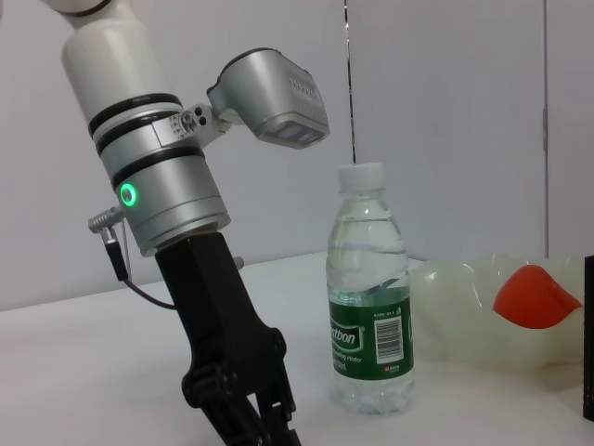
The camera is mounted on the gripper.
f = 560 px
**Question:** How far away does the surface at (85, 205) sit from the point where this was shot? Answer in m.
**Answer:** 0.836 m.

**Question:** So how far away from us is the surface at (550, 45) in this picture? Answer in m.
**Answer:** 0.623 m.

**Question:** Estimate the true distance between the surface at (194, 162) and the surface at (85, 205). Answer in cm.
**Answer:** 56.9 cm.

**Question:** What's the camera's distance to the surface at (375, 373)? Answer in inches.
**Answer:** 15.4 in.

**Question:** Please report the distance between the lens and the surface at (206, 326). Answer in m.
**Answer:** 0.310 m.

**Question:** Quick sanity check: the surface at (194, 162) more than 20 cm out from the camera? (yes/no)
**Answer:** Yes.

